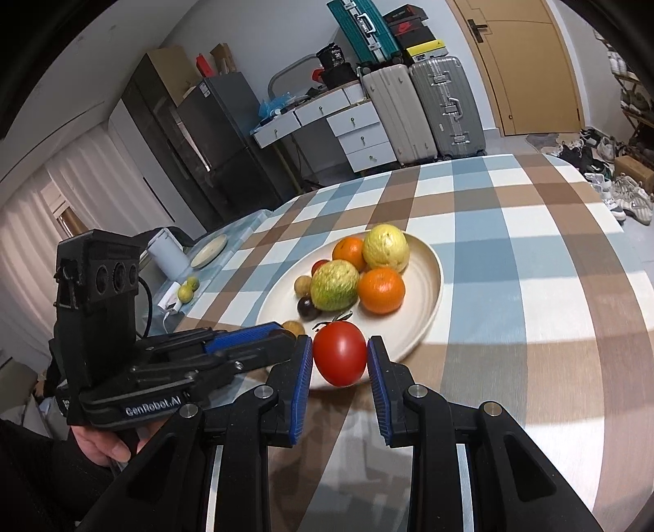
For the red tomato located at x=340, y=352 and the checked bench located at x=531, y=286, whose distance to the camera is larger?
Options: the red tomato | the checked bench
the checked bench
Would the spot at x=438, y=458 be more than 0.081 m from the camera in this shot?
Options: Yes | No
No
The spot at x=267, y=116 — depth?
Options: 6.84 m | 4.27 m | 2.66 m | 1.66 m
1.66 m
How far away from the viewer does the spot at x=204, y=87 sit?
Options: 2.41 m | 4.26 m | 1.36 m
1.36 m
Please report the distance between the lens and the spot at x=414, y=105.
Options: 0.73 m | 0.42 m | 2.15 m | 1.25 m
1.25 m
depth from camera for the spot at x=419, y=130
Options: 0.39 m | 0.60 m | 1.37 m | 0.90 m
1.37 m
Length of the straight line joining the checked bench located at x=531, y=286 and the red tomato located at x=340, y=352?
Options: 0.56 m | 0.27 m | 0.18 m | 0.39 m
0.18 m
